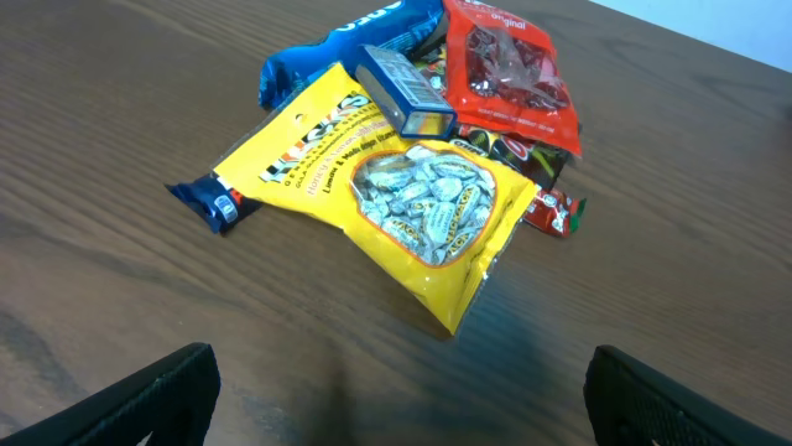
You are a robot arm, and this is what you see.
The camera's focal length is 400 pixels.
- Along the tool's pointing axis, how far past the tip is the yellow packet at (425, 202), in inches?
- Along where the gripper points, the separation between its tips and the yellow packet at (425, 202) is 5.3 in.
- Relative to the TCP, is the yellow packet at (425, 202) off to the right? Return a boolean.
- true
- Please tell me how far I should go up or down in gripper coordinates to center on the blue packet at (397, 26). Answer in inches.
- The up/down offset of the blue packet at (397, 26) from the tool axis, in the gripper's own frame, is 2.8 in up.
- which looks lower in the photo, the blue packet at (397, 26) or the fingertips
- The fingertips are lower in the photo.
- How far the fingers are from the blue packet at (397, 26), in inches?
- Measured from the fingertips, the blue packet at (397, 26) is 10.9 in away.
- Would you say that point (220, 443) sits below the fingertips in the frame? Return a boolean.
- True.
